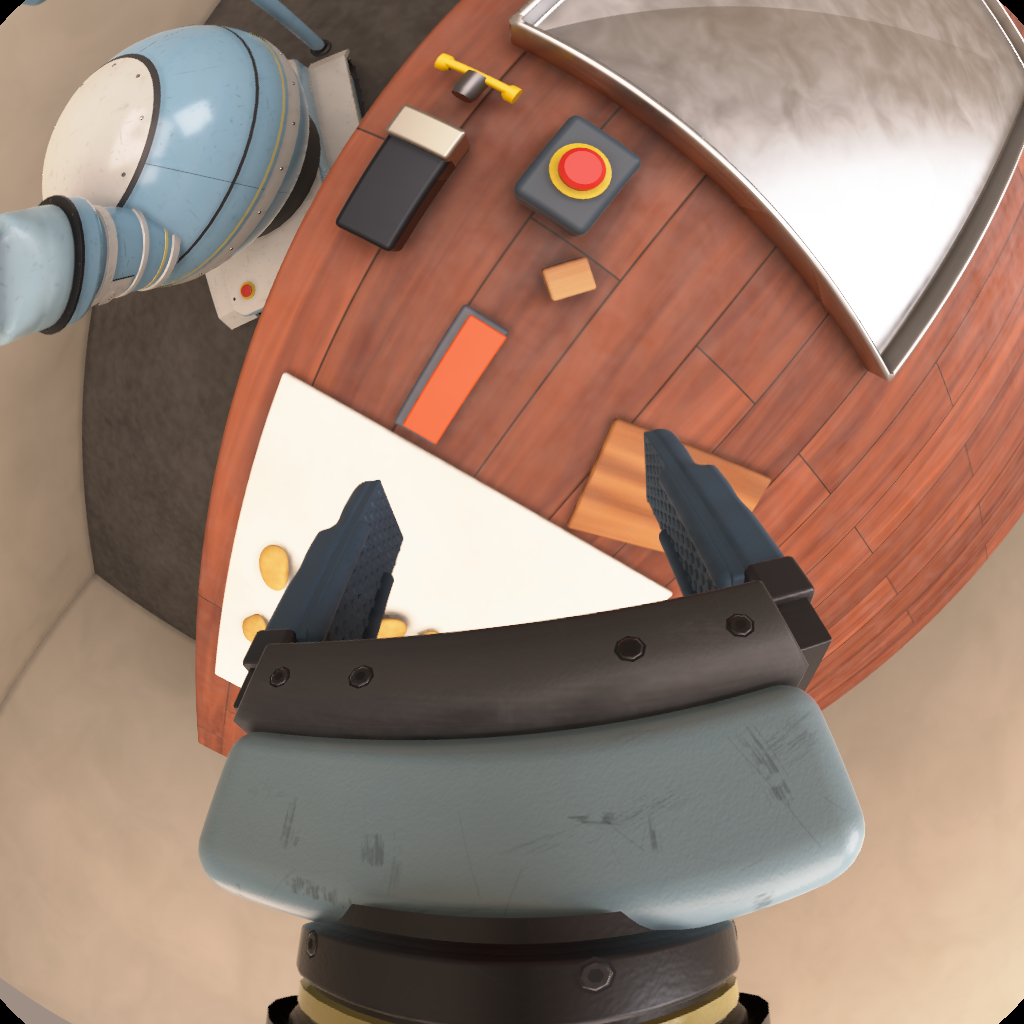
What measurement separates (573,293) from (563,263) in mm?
27

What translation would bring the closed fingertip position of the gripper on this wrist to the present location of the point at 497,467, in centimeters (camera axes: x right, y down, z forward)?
(-1.6, -3.8, 29.6)

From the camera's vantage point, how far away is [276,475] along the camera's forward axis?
44.3 cm

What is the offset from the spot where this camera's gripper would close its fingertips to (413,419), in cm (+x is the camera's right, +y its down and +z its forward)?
(-9.8, -8.2, 25.2)

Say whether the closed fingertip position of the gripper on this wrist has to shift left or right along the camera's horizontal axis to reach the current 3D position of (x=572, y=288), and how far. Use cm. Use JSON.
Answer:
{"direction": "right", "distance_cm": 4.9}

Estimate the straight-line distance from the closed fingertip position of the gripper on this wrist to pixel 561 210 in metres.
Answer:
0.257

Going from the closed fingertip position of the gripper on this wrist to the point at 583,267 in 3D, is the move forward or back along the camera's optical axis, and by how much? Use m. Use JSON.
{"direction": "forward", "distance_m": 0.157}

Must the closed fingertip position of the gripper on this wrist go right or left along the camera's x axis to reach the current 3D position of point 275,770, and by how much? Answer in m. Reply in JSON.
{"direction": "left", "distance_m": 0.037}

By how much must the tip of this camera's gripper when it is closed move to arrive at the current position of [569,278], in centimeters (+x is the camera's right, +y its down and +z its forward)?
(4.7, -18.5, 16.2)

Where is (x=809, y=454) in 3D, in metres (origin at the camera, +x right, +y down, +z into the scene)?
(0.366, -0.071, 0.433)

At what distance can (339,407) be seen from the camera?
40.1 centimetres

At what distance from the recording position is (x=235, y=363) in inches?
44.20

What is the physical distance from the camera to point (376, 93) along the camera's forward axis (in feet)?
2.299

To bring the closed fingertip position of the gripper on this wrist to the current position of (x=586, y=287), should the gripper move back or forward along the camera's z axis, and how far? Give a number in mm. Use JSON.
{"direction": "forward", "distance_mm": 166}

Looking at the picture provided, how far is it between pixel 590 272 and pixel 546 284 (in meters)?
0.039

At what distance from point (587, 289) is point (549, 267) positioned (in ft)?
0.121

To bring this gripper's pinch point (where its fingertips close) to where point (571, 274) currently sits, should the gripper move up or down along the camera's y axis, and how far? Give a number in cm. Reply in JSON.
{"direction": "up", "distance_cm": 18.8}

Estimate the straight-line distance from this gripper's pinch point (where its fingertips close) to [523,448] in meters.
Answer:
0.289

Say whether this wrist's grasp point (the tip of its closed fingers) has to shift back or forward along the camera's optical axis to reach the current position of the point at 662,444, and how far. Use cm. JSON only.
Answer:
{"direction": "back", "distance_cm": 2.4}

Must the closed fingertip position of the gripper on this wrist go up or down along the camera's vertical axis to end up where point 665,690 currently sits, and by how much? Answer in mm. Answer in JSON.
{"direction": "down", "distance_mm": 33}
